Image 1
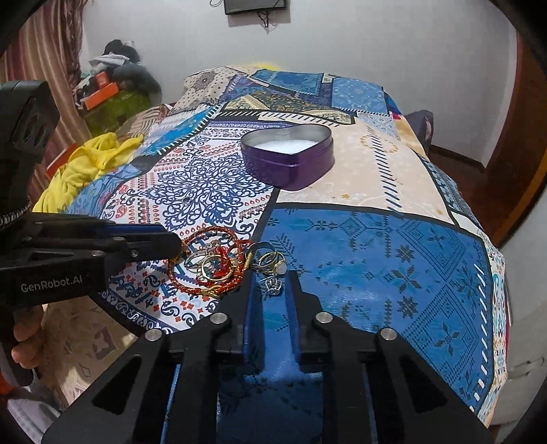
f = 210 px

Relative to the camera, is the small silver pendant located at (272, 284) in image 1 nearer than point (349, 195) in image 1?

yes

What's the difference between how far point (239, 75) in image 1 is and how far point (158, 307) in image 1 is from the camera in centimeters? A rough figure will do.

around 45cm

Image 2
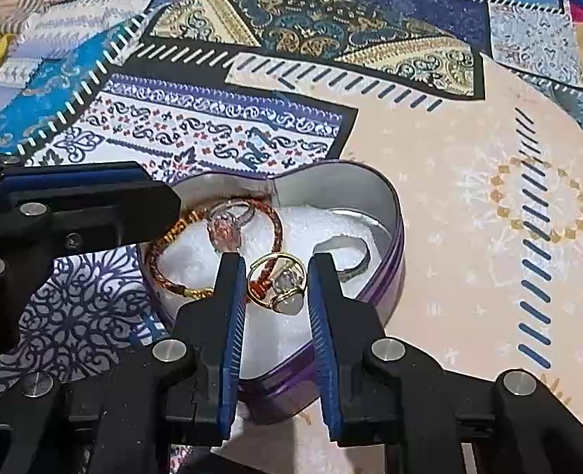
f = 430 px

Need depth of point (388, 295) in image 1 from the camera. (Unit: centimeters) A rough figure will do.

around 10cm

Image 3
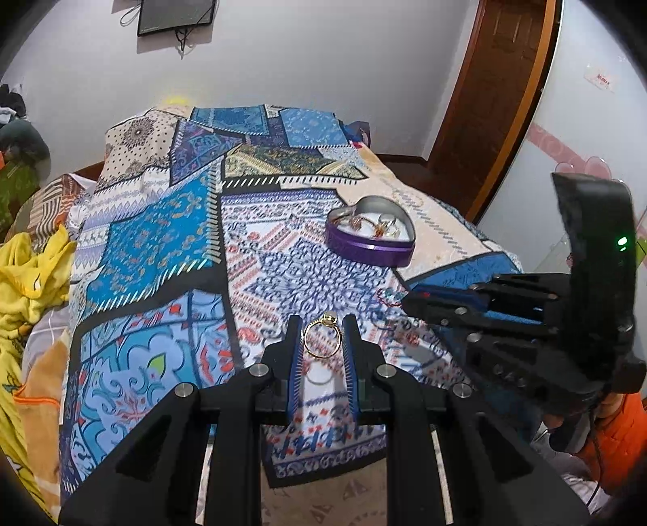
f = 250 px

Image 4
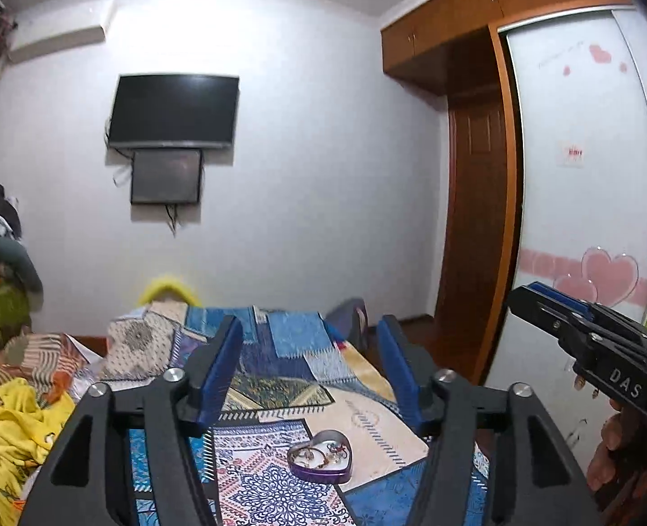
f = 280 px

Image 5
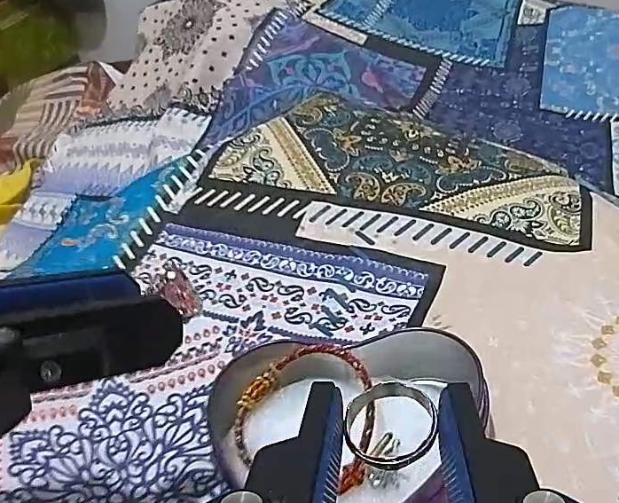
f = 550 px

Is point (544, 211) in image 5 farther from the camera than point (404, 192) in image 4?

no

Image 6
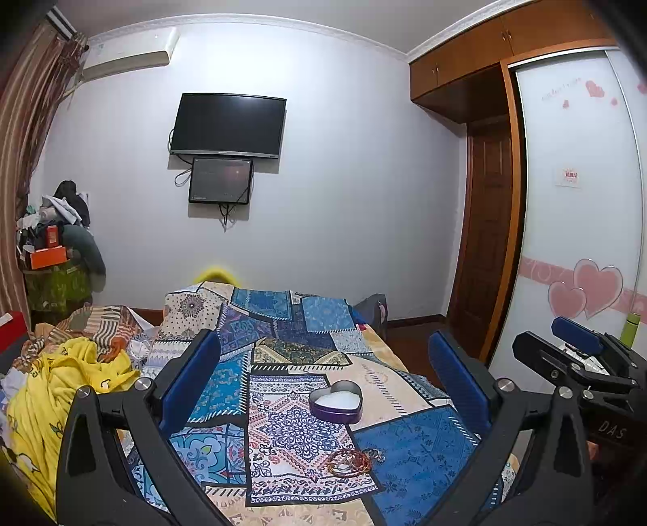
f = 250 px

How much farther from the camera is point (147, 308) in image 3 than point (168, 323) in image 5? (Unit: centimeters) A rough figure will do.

4cm

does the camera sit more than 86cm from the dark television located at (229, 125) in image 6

yes

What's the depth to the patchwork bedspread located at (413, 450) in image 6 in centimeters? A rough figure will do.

around 28cm

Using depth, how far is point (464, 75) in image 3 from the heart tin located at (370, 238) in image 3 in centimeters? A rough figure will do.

around 222cm

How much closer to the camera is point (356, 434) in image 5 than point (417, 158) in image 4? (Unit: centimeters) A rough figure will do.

184cm

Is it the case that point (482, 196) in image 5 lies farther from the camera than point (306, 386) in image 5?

yes

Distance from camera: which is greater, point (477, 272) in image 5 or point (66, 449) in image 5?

point (477, 272) in image 5

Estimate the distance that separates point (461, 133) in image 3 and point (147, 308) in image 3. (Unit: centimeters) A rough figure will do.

around 226cm

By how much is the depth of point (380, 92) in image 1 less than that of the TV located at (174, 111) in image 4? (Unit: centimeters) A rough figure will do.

61cm

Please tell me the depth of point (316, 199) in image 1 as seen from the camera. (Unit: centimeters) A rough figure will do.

around 17cm

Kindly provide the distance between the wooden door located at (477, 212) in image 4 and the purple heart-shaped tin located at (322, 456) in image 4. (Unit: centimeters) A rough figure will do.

around 204cm

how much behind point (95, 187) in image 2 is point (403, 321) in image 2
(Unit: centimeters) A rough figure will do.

around 5cm

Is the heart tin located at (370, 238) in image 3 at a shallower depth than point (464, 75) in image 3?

yes

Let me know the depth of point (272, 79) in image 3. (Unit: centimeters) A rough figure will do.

around 114cm

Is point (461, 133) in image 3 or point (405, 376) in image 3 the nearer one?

point (405, 376) in image 3

